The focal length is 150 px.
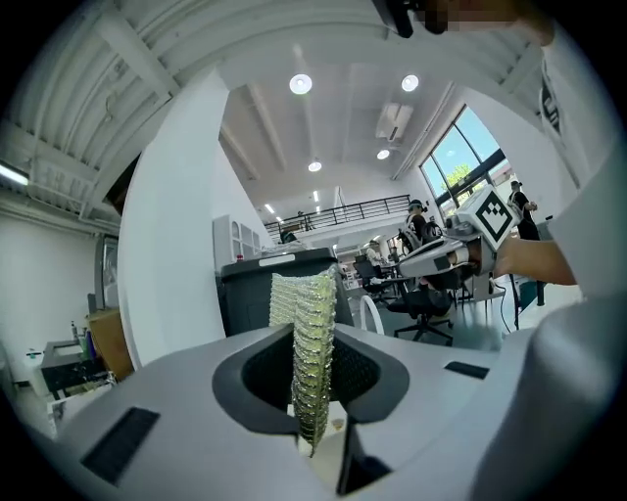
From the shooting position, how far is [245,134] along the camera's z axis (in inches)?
167.61

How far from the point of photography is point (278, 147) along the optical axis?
5071mm

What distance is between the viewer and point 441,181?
4.27 m

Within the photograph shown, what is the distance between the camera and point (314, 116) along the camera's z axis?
406.6 centimetres

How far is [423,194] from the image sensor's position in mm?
5105

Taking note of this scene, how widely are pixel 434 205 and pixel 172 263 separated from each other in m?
7.19

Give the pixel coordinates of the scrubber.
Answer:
(313, 358)

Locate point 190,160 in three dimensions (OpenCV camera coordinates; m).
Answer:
(-0.464, -0.349, 0.423)

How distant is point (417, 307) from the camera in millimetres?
1078

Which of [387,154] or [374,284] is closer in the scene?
[374,284]

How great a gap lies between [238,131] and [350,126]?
400.6 cm

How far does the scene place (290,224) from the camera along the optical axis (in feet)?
21.22

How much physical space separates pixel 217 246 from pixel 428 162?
754.6 cm

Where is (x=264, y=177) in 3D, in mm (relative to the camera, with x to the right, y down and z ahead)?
(-2137, -3361, 6163)

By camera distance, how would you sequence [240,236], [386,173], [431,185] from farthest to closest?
[386,173]
[431,185]
[240,236]

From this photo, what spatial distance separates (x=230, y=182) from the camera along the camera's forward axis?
2331 mm

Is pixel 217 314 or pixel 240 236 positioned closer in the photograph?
pixel 217 314

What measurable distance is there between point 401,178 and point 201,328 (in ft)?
27.08
